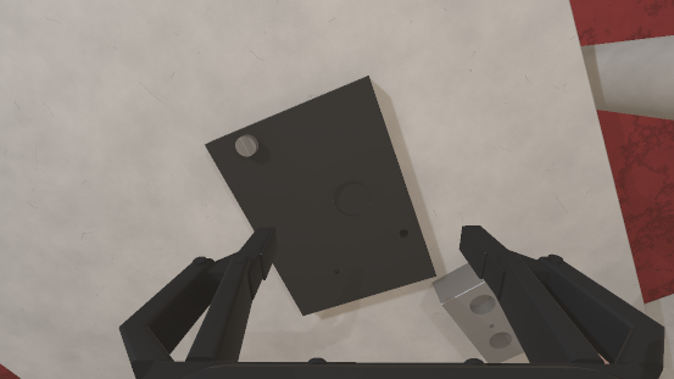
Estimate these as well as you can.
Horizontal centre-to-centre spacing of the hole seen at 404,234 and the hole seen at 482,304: 104mm
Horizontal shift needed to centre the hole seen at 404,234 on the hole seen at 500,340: 155mm
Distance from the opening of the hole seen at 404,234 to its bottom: 6mm
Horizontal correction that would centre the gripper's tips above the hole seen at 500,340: 233mm
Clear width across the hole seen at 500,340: 23mm
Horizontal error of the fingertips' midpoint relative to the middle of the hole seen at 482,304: 181mm
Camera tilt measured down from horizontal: 67°
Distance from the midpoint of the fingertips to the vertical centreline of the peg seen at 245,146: 94mm
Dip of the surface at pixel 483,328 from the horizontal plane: 1°
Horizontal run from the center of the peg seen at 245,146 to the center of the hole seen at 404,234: 161mm
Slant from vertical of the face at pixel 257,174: 90°
